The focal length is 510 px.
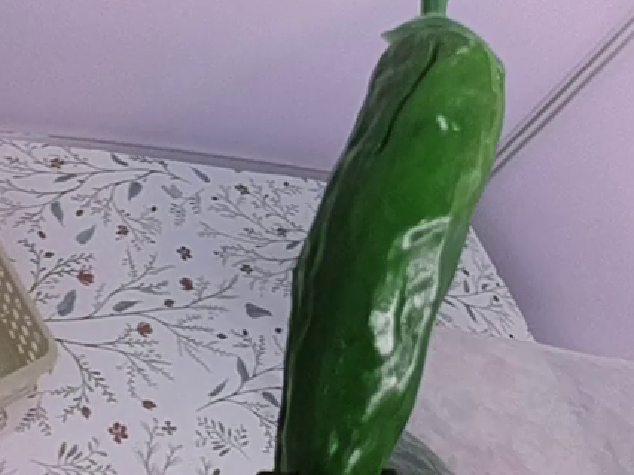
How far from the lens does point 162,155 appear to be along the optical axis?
23.86 inches

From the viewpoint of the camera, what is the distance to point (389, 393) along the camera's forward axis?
80 millimetres

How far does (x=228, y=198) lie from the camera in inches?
24.47

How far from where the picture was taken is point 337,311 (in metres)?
0.08

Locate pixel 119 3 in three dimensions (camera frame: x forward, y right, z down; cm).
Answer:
(43.8, -19.5, -22.9)

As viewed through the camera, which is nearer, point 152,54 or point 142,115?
point 152,54

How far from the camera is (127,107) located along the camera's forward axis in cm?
54.9

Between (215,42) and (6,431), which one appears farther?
(215,42)

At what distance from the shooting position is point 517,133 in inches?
36.02

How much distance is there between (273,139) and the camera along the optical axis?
691 millimetres

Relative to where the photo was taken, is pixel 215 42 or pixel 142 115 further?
pixel 142 115

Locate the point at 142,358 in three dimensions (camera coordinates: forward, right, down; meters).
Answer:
(0.429, -0.157, 0.108)

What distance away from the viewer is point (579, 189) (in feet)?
2.73

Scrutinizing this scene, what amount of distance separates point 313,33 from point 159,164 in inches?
9.46

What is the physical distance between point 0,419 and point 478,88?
0.40 meters

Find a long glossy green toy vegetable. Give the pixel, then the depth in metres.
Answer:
(396, 270), 0.079 metres

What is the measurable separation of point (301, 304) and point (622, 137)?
0.89 metres

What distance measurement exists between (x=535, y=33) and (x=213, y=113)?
0.50m
